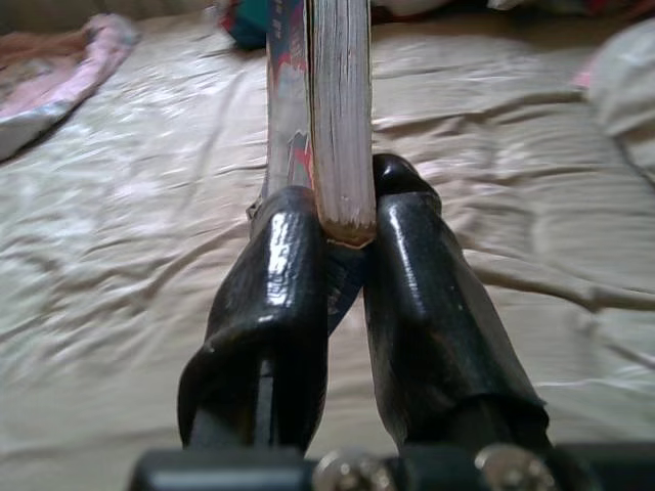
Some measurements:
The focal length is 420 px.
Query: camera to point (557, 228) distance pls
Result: 443 mm
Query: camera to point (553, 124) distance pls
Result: 579 mm
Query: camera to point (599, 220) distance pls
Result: 439 mm
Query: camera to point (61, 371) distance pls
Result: 402 mm
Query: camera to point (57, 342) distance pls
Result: 430 mm
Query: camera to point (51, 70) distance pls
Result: 1019 mm
